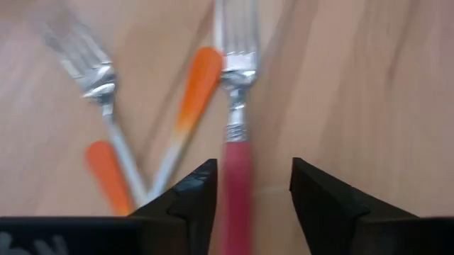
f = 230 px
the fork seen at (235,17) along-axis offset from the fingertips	6.1 cm
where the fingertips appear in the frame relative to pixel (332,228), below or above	above
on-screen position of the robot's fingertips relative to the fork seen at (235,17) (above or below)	below
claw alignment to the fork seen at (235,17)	left: 0.6 cm / up: 7.2 cm
